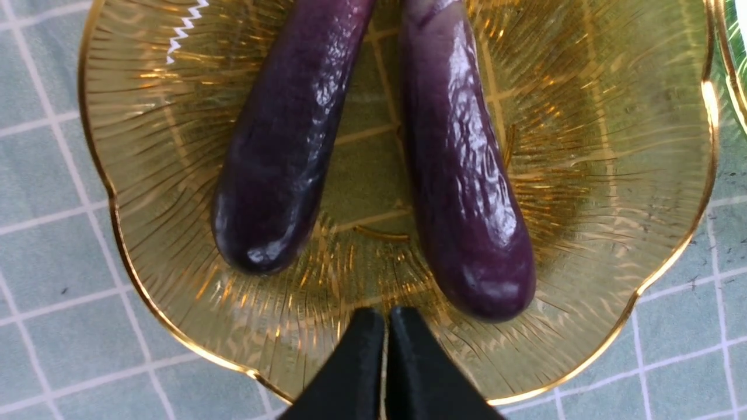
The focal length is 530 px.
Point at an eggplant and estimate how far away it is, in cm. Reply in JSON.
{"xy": [473, 234], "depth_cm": 21.0}
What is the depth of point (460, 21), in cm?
20.3
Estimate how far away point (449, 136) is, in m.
0.205
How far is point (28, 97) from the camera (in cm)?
22.2
